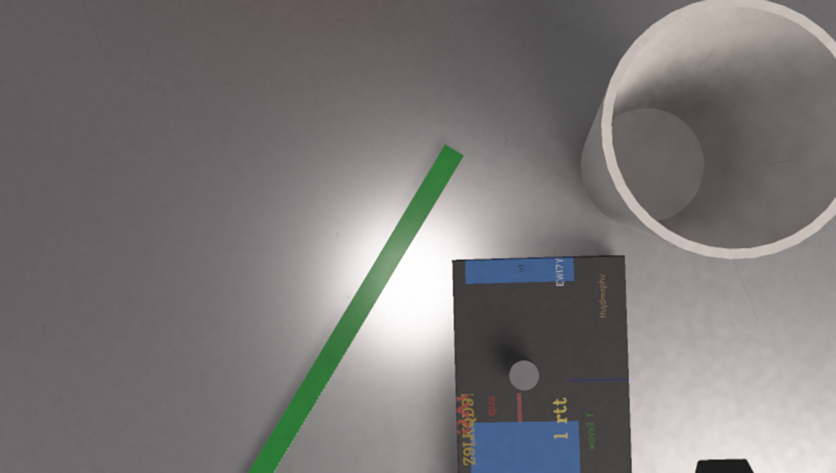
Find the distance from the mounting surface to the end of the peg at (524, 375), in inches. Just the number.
0.5
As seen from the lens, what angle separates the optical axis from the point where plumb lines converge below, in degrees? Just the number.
3
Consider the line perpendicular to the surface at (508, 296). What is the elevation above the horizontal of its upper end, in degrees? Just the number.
90
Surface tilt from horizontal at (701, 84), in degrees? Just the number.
83
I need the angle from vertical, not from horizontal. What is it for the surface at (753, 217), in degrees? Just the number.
7
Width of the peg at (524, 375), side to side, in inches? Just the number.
0.5
